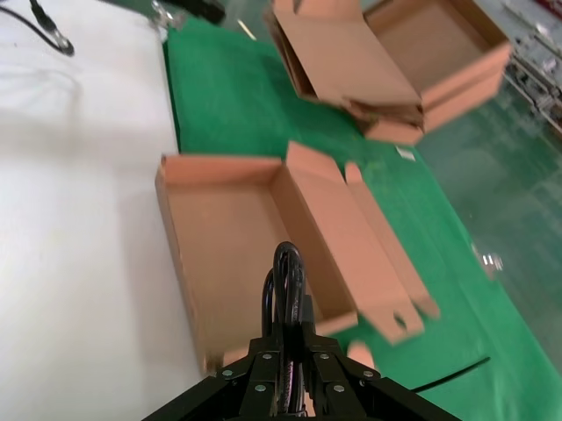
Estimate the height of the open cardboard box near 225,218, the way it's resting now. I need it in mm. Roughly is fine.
I'd say 56 mm.

